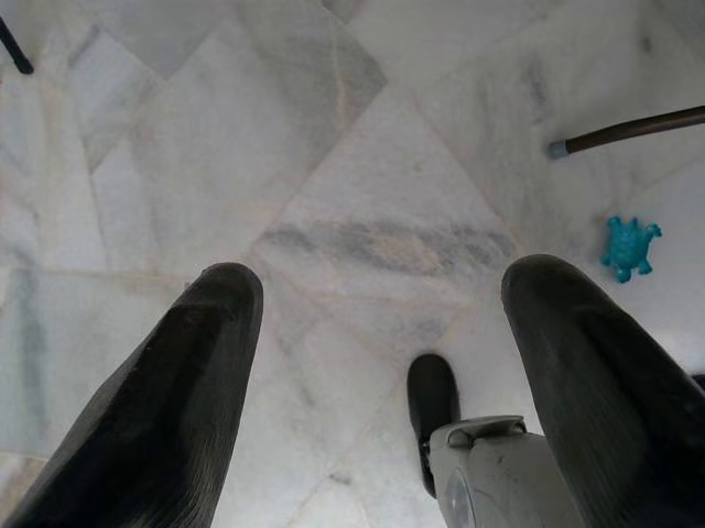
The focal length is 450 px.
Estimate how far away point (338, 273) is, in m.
0.68
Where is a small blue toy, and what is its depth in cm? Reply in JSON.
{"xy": [628, 246], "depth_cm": 61.0}
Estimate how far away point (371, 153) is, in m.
0.70
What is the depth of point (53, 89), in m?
0.82
